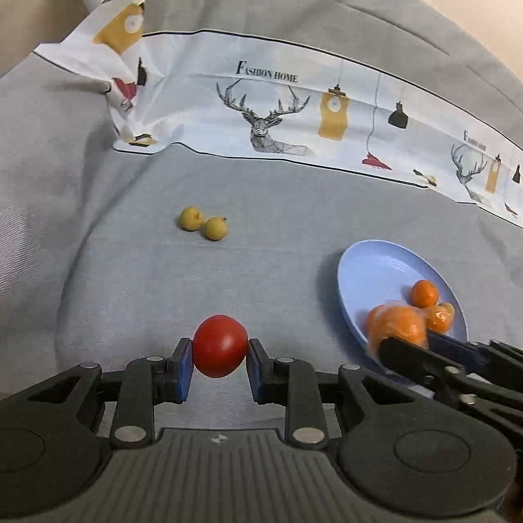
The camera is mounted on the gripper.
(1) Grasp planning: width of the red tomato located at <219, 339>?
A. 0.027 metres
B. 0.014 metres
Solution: A
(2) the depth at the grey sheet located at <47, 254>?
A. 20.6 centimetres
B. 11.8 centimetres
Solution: A
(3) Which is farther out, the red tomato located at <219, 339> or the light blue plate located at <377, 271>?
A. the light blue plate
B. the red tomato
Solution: A
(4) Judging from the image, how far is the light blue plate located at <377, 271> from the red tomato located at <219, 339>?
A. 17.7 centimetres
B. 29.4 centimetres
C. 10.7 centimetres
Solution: B
